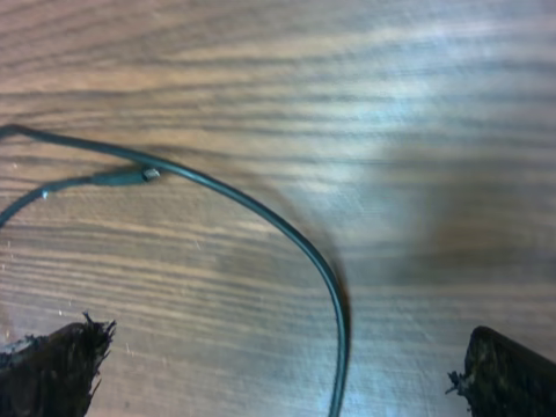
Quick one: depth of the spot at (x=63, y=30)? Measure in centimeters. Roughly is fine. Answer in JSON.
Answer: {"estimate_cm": 17}
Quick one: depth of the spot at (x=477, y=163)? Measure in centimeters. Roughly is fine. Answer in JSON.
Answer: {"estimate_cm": 12}
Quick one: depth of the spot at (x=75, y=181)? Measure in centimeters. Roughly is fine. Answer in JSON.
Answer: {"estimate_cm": 17}
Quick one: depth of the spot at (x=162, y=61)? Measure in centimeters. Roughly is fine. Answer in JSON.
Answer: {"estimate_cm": 15}
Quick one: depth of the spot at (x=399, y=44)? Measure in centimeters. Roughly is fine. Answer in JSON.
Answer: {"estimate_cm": 12}
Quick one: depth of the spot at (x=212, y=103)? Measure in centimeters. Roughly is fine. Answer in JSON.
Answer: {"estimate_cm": 15}
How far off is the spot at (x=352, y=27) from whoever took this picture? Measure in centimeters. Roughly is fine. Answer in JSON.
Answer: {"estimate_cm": 13}
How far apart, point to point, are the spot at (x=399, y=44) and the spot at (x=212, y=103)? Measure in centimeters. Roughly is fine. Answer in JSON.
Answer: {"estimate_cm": 7}
